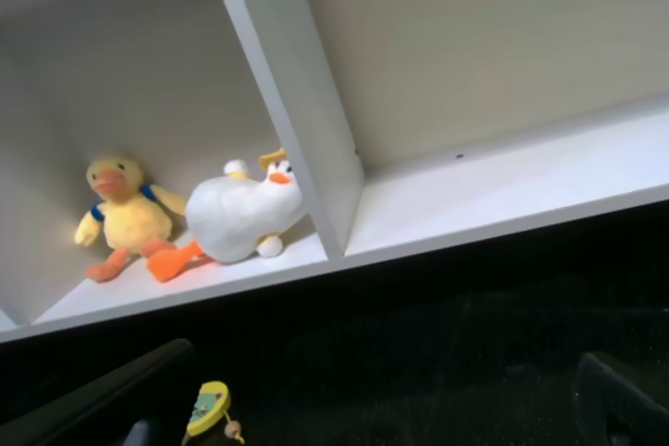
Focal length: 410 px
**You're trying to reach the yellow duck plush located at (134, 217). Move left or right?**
left

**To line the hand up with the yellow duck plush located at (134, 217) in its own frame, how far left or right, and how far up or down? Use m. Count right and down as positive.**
[-0.279, 0.120]

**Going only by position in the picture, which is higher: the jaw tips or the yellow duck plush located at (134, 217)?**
the yellow duck plush located at (134, 217)

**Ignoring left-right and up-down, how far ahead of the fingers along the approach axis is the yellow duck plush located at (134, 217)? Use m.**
0.302

